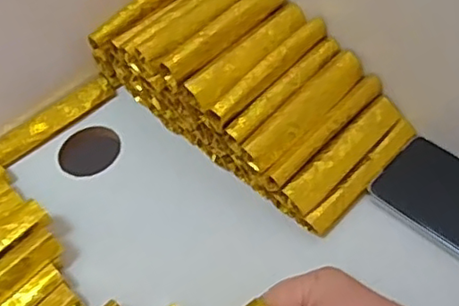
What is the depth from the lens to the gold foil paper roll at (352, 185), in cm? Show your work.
Opposite edges: (413, 126), (311, 231)
Actual size across the line of sight ~ 12.3 cm
Size in the image = sqrt((413 - 311)**2 + (231 - 126)**2) = 146 px
Focal length ~ 610 px
Distance from the camera = focal length * actual size / size in the image = 610 * 12.3 / 146 = 51.4 cm
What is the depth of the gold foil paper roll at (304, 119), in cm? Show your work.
Opposite edges: (251, 164), (359, 60)
Actual size across the line of sight ~ 12.7 cm
Size in the image = sqrt((359 - 251)**2 + (164 - 60)**2) = 150 px
Distance from the camera = focal length * actual size / size in the image = 610 * 12.7 / 150 = 51.6 cm
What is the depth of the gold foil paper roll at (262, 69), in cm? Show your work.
Opposite edges: (211, 122), (322, 22)
Actual size across the line of sight ~ 12.5 cm
Size in the image = sqrt((322 - 211)**2 + (122 - 22)**2) = 149 px
Distance from the camera = focal length * actual size / size in the image = 610 * 12.5 / 149 = 51.2 cm
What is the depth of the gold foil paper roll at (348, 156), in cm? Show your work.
Opposite edges: (291, 206), (394, 106)
Actual size across the line of sight ~ 12.1 cm
Size in the image = sqrt((394 - 291)**2 + (206 - 106)**2) = 144 px
Distance from the camera = focal length * actual size / size in the image = 610 * 12.1 / 144 = 51.3 cm
